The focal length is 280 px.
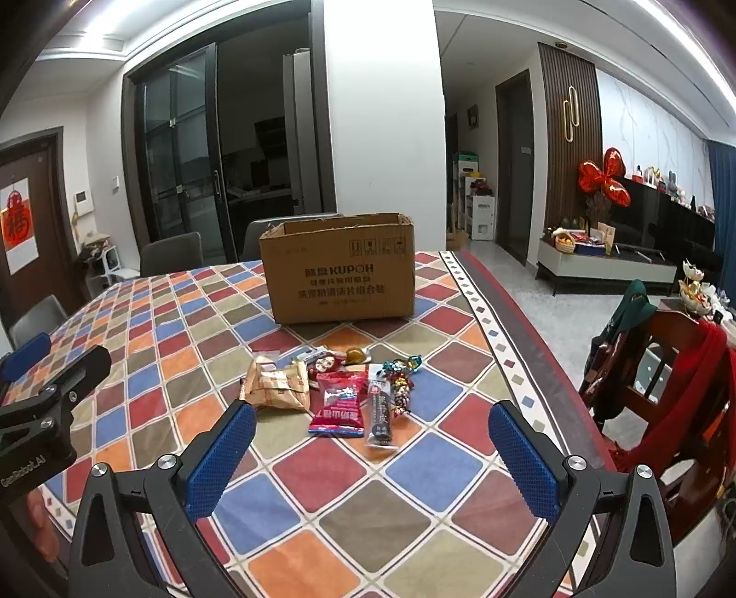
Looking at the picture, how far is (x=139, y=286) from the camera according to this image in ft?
2.520

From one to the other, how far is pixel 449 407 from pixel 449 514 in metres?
0.124

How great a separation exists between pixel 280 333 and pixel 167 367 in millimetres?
206

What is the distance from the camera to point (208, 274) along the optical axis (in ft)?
2.467

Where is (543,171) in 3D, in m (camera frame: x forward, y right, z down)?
(1.923, 1.496, -1.275)

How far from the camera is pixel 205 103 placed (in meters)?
1.139

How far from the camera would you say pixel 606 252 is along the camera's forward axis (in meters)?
1.790

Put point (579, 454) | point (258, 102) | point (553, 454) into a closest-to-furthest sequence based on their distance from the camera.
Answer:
point (553, 454) < point (579, 454) < point (258, 102)

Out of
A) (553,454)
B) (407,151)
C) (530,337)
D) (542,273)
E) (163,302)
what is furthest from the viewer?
(542,273)

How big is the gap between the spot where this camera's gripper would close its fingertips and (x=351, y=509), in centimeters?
14.2

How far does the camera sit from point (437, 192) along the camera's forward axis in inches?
53.76

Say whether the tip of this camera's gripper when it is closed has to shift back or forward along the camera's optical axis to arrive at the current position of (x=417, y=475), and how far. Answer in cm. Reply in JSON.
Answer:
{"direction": "forward", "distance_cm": 9.2}

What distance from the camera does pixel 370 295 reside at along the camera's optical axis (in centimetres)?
43.0

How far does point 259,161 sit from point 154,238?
6.941 ft

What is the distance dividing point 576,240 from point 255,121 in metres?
3.789

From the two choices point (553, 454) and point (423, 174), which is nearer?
point (553, 454)

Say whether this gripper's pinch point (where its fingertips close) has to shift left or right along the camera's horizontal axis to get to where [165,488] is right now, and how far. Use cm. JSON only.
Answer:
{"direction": "left", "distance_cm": 5.5}

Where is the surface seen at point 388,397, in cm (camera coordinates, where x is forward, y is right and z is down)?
(29.6, 1.7, 8.6)

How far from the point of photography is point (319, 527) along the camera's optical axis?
0.181 metres

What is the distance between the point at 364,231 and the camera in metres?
0.382

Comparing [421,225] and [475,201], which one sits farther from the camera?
[475,201]

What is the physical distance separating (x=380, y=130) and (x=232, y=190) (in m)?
2.844

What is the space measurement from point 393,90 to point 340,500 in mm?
1576

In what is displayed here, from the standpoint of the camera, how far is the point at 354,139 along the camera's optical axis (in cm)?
123.6

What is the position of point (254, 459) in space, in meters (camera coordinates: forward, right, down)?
(0.239, -0.118, 0.142)

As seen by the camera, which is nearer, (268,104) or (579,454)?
(579,454)

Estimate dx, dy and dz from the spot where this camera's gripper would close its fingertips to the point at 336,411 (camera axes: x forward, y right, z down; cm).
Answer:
(14.5, -3.8, 5.9)
